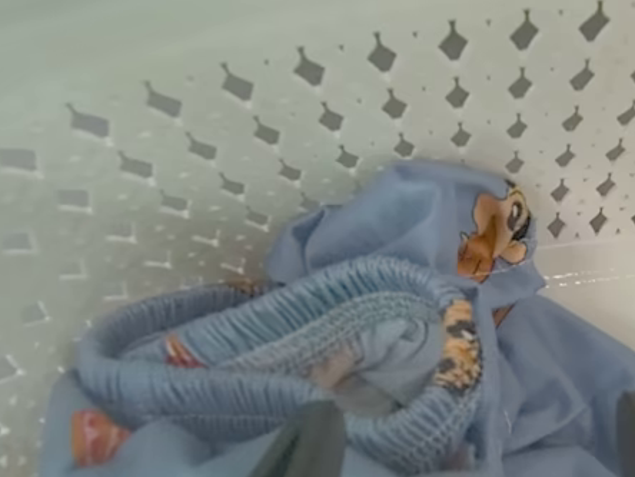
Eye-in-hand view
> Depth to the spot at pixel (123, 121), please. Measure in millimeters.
117
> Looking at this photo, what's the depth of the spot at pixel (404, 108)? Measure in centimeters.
12.2
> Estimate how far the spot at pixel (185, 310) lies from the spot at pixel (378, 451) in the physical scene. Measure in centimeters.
6.6
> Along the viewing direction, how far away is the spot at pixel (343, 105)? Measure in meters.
0.120
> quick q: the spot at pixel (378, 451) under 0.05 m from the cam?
nope
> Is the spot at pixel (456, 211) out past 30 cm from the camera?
nope
